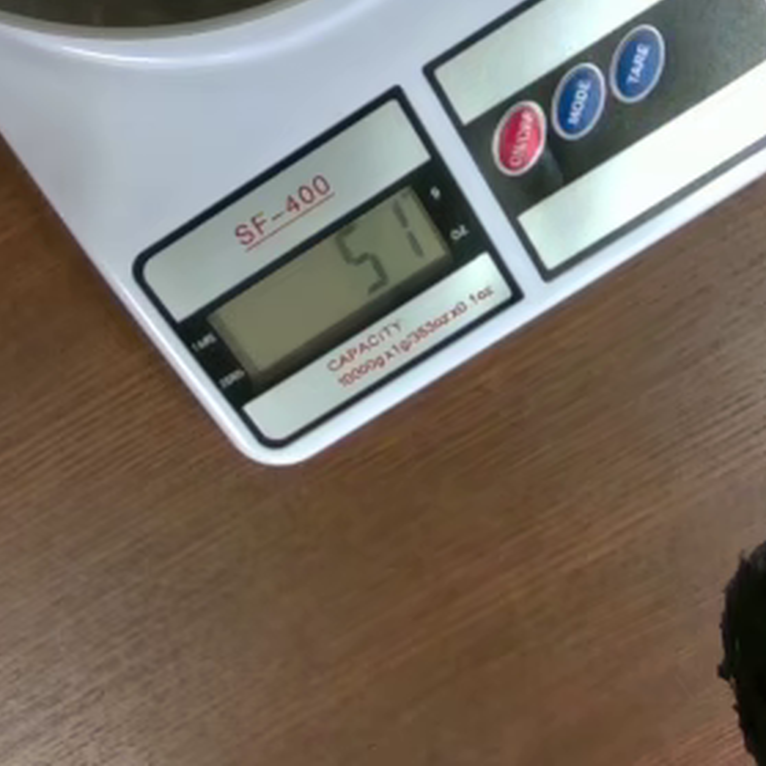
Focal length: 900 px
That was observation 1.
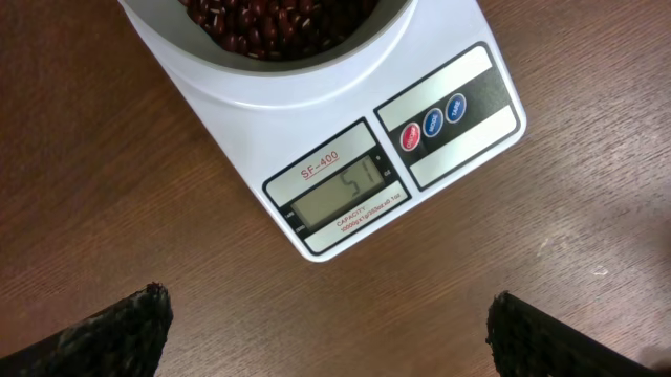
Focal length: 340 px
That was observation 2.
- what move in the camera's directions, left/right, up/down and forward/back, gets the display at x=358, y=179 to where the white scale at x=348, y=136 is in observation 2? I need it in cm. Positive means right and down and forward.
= (-0.6, -2.3, -0.8)
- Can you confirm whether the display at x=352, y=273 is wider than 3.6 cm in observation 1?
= no
